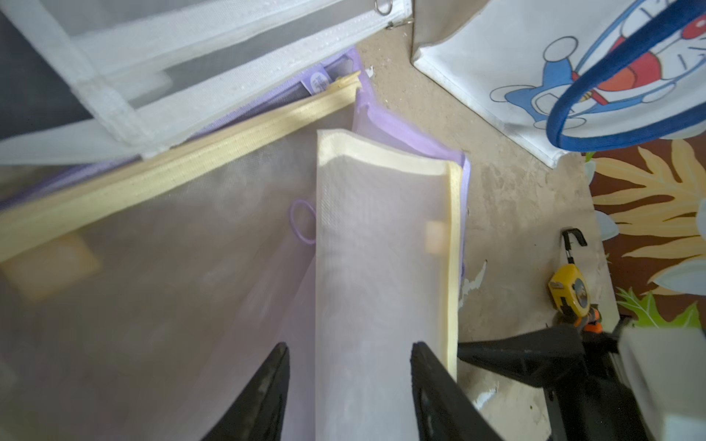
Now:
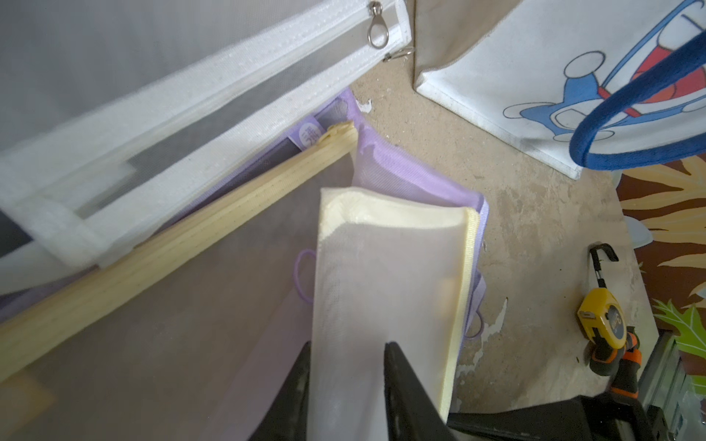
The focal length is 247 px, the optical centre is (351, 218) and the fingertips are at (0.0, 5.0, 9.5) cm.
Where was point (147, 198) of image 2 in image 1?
[185, 103]
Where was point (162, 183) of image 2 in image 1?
[197, 94]
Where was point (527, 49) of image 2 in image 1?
[512, 30]
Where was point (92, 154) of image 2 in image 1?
[144, 54]
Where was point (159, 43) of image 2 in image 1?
out of view
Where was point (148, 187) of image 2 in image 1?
[186, 94]
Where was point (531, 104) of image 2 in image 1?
[514, 87]
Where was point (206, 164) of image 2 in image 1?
[234, 85]
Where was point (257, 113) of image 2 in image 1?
[278, 50]
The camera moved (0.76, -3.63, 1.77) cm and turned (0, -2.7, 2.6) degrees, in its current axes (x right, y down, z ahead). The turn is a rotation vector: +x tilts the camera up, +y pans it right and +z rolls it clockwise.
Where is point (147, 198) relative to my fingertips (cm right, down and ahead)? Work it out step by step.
In image 1: (185, 103)
Lens distortion: small
Corrected for the turn = (185, 103) rotated by (0, 2.7, -2.6) degrees = (197, 114)
Shift in y = 114 − 198 = -84 px
Pixels from centre = 114 − 218 = -104 px
Depth = (focal length × move down − pixels from centre × move ahead) ÷ shift = (247 × (-3.63) − (-104) × 1.77) ÷ (-84) = (-896.61 − (-184.08)) ÷ (-84) = -712.53 ÷ (-84) = 8.5 cm
Right of the camera = (x − centre x) × depth ÷ focal length = (147 − 351) × 8.5 ÷ 247 = -7.0 cm
Down from the camera = (y − centre y) × depth ÷ focal length = (198 − 218) × 8.5 ÷ 247 = -0.7 cm
From the fingertips = (right, down, depth) − fingertips = (-7.0, -0.7, 8.5) − (0.0, 5.0, 9.5) = (-7.0, -5.7, -1.0) cm
Between the fingers? no
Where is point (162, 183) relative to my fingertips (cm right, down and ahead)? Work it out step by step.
In image 1: (197, 94)
Lens distortion: small
Corrected for the turn = (197, 94) rotated by (0, 2.7, -2.6) degrees = (207, 104)
Shift in y = 104 − 183 = -79 px
Pixels from centre = 104 − 218 = -114 px
Depth = (focal length × move down − pixels from centre × move ahead) ÷ shift = (247 × (-3.63) − (-114) × 1.77) ÷ (-79) = (-896.61 − (-201.78)) ÷ (-79) = -694.83 ÷ (-79) = 8.8 cm
Right of the camera ≈ -6.7 cm
Down from the camera ≈ -1.1 cm
From the fingertips = (right, down, depth) − fingertips = (-6.7, -1.1, 8.8) − (0.0, 5.0, 9.5) = (-6.7, -6.1, -0.7) cm
Between the fingers? no
